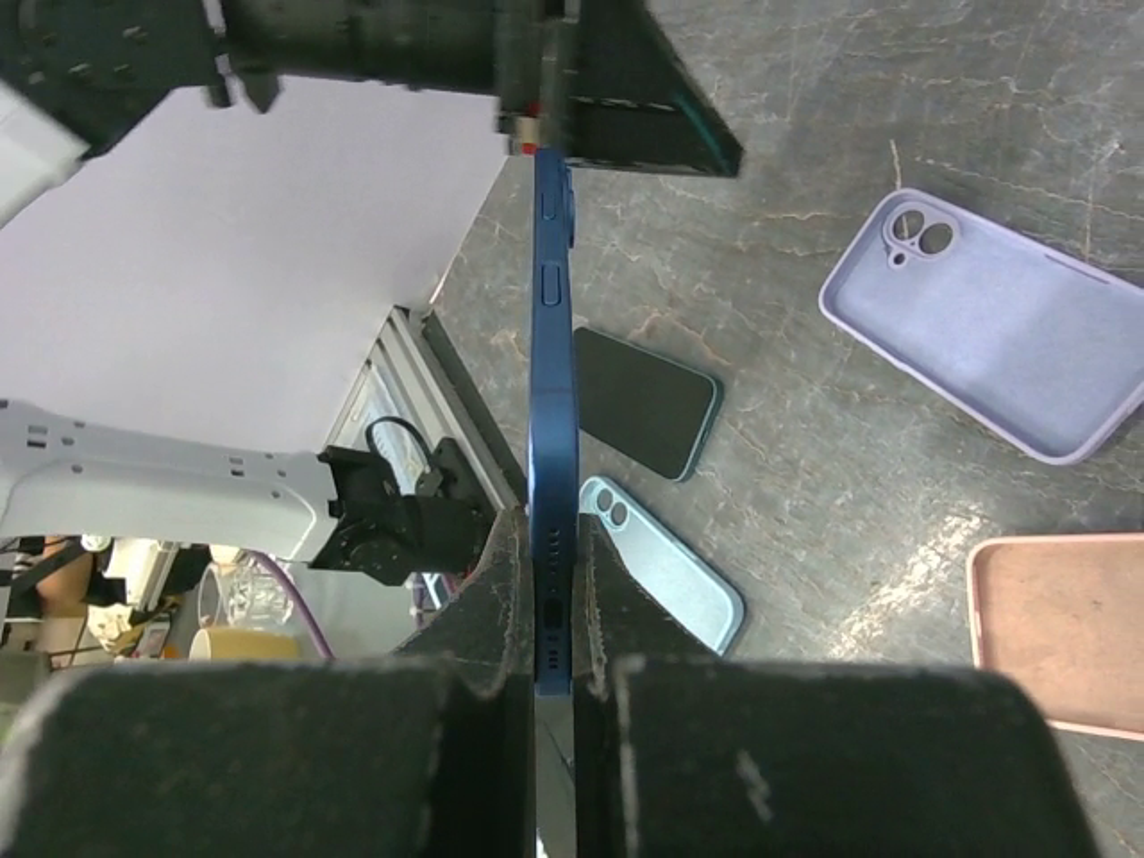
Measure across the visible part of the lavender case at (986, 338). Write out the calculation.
Real size ≈ 7.7 cm
Endpoints: (947, 397), (1046, 249)
Size in the image = √((1046 - 947)² + (397 - 249)²) = 178 px
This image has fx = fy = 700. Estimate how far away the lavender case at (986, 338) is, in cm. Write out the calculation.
Distance = focal length · real size / size in the image = 700 · 7.7 / 178 = 30.3 cm
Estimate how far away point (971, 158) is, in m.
0.34
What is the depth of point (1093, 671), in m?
0.27
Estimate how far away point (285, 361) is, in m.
0.77
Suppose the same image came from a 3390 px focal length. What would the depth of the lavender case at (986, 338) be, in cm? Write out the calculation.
Distance = focal length · real size / size in the image = 3390 · 7.7 / 178 = 146.6 cm
